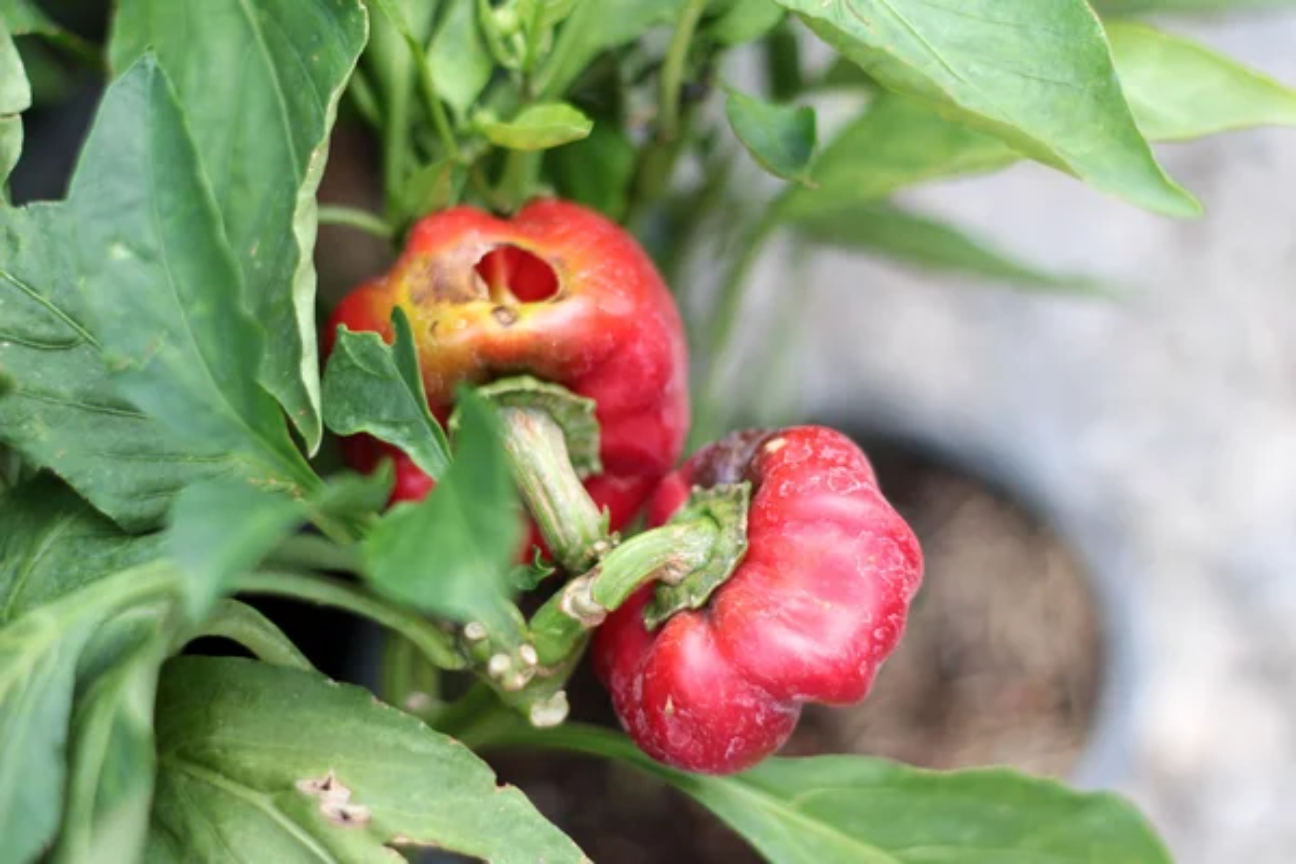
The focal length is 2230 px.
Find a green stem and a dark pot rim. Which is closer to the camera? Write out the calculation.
Green stem: at (724, 331), depth ≈ 55.6 cm
Dark pot rim: at (1094, 562), depth ≈ 61.5 cm
Compare the depths: 55.6 < 61.5
Closer: green stem
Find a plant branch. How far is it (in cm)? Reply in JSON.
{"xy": [621, 584], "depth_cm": 39.1}
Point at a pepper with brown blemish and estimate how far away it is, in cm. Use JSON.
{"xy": [538, 329], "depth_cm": 41.3}
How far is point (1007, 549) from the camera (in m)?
0.629
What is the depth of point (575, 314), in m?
0.416
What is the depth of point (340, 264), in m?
0.611
